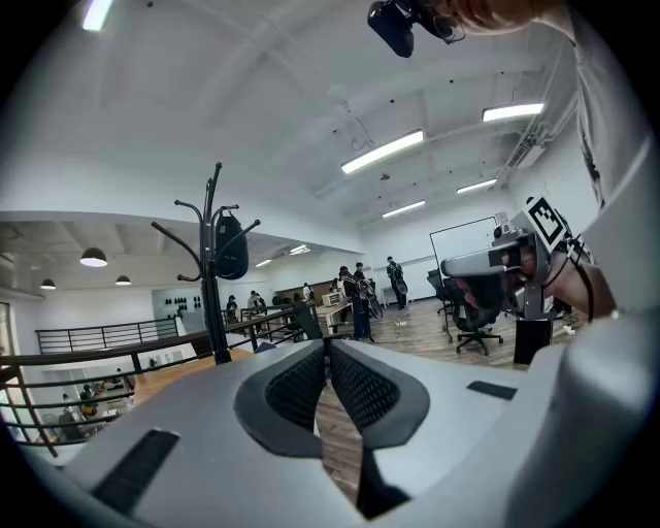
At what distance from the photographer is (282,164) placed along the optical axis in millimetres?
2567

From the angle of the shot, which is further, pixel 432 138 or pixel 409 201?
pixel 409 201

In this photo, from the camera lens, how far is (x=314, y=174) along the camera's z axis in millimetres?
3027

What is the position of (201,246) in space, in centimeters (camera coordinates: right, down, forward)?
(-42.0, -6.0, 43.9)

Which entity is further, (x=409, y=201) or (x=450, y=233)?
(x=409, y=201)

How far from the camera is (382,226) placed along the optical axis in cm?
542.1

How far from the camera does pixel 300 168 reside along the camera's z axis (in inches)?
109.41

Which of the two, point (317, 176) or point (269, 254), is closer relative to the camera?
point (317, 176)

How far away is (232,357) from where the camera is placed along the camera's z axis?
1141mm

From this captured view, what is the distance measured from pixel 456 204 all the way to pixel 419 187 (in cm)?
162.7

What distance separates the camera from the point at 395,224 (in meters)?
5.190

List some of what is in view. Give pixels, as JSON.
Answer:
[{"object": "bag", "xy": [230, 249]}]

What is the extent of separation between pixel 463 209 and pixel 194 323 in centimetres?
1055.1

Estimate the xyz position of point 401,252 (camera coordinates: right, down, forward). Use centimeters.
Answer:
(261.0, -44.7, 513.6)

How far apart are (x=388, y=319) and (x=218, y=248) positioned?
4355 millimetres

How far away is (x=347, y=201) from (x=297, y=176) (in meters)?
1.647

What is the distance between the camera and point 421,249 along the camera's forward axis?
4.806m

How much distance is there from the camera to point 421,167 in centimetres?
306.4
